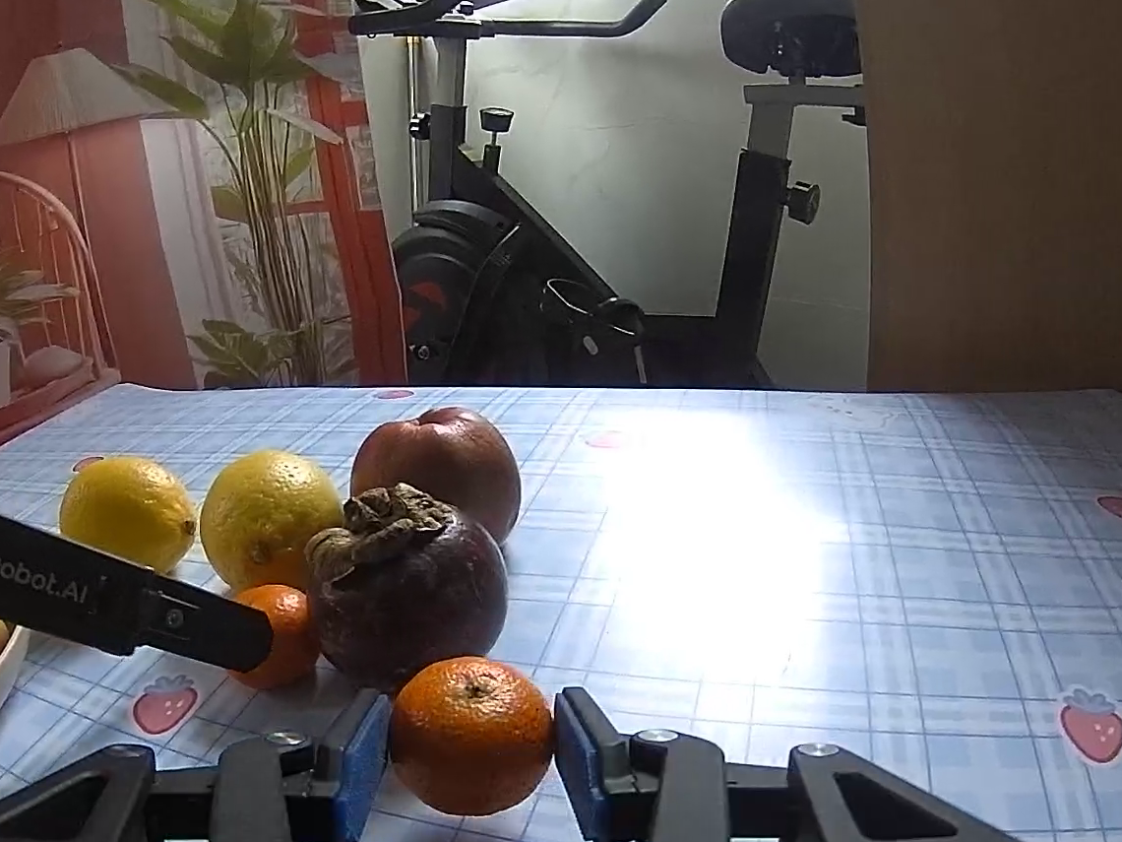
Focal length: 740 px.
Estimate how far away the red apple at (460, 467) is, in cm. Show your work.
Actual size ≈ 5.5 cm
Edges: (367, 438), (519, 486)
Size in pixels = √((519 − 367)² + (486 − 438)²) = 159 px
Distance from the camera = focal length × actual size ÷ size in pixels = 740 × 5.5 ÷ 159 = 25.6 cm
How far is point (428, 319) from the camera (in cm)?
121.9
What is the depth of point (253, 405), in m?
0.493
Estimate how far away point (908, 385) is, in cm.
44.1
